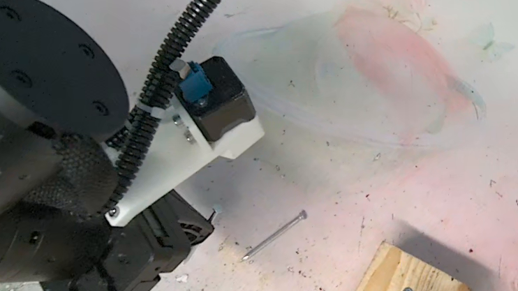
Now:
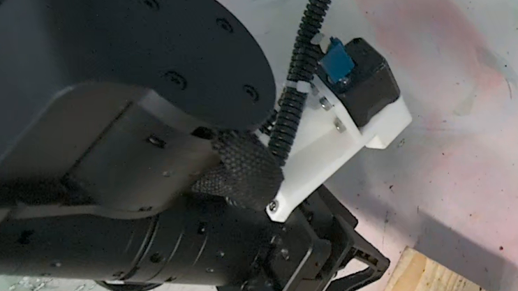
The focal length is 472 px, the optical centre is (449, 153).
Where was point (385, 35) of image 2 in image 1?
[363, 64]
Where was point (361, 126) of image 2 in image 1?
moved
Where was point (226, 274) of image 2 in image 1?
moved
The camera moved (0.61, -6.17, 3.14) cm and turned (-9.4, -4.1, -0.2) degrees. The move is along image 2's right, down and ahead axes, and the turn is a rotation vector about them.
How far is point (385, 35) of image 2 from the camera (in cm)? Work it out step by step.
Same point in image 1: (363, 64)
Lens distortion: small, but non-square pixels can throw off triangulation
Depth by eye ~ 43.5 cm
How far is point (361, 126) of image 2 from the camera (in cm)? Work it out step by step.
Same point in image 1: it moved, so can't triangulate
Depth by eye ~ 24.5 cm
